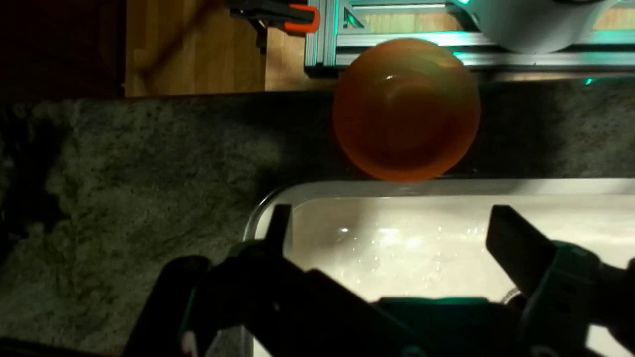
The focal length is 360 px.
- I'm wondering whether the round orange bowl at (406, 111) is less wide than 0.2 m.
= yep
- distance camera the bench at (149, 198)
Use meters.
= 0.390
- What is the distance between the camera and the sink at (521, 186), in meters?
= 0.340
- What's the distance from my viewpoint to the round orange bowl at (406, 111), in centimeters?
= 34.2
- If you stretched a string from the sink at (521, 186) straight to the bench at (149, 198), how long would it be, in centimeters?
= 37.4
